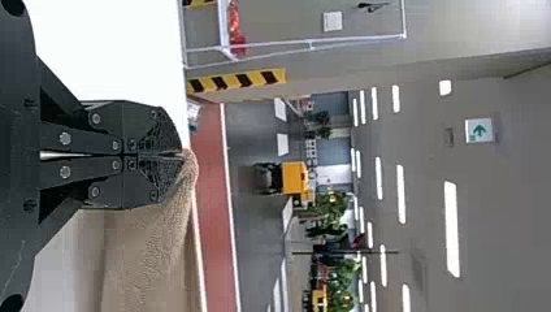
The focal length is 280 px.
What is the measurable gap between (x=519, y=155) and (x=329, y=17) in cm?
202.2

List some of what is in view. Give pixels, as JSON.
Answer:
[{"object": "towel", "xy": [152, 247]}]

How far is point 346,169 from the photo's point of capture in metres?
10.730

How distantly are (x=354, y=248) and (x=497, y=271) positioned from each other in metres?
3.700

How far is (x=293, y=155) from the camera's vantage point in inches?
362.82

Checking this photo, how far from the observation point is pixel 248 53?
199.0 cm

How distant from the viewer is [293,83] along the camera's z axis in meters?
2.173

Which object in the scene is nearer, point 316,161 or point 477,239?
point 477,239

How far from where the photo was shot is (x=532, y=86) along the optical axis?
2.194 meters

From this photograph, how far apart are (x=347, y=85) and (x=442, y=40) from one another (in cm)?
76.7

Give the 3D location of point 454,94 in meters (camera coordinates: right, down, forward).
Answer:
(2.220, -0.753, 3.472)

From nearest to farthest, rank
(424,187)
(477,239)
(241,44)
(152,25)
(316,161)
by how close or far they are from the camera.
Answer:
1. (152,25)
2. (241,44)
3. (477,239)
4. (424,187)
5. (316,161)

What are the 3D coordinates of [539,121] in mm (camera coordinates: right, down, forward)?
(2033, -256, 2144)

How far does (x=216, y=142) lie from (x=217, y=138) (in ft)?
0.183

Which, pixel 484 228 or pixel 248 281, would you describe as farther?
pixel 248 281

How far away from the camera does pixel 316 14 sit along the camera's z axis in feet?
6.391

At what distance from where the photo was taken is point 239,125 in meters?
3.739

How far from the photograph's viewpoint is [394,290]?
7.219 m
